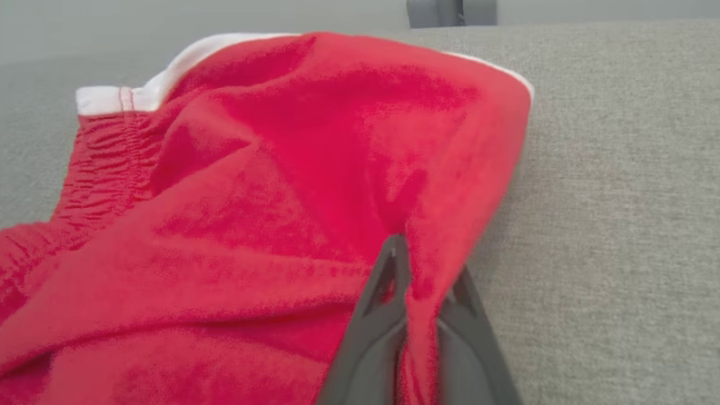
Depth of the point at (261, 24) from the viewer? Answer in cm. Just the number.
64.4
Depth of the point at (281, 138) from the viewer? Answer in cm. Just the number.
13.9
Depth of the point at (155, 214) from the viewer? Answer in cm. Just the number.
12.3
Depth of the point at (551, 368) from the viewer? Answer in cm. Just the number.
10.8
